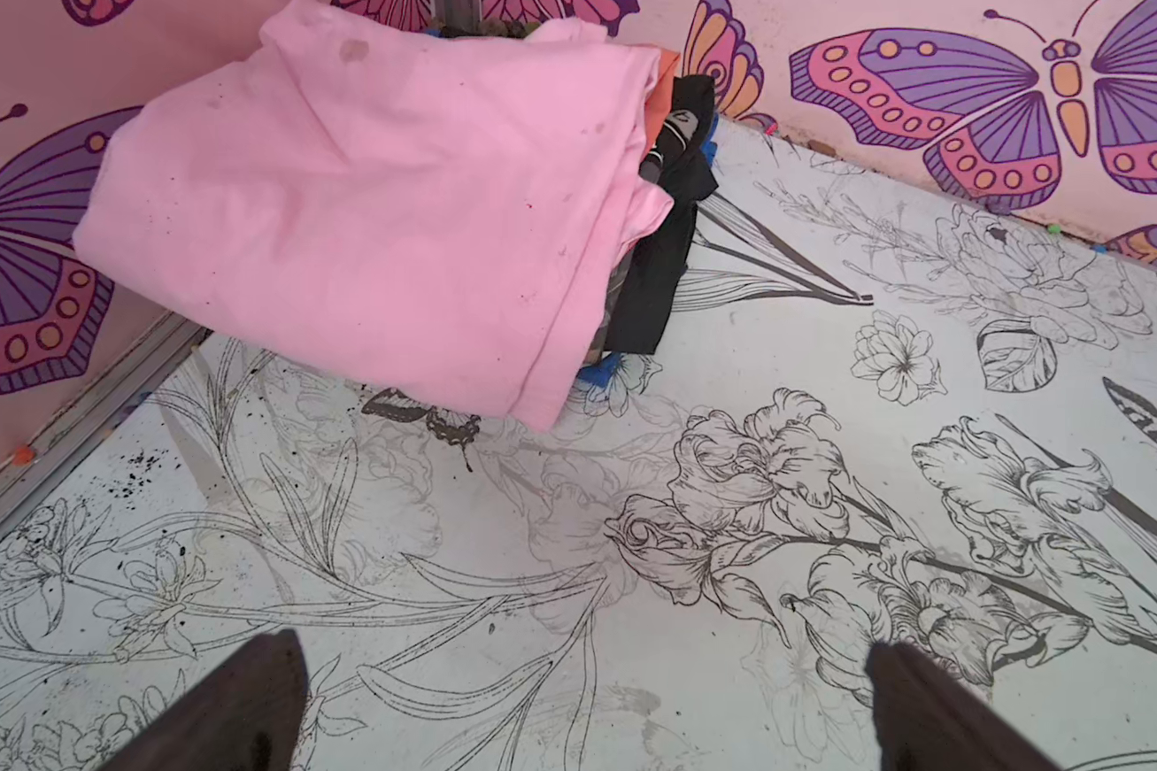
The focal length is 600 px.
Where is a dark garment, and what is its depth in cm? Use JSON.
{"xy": [650, 316], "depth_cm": 33.1}
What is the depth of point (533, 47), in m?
0.310
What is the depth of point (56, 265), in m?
0.310
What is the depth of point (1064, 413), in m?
0.342
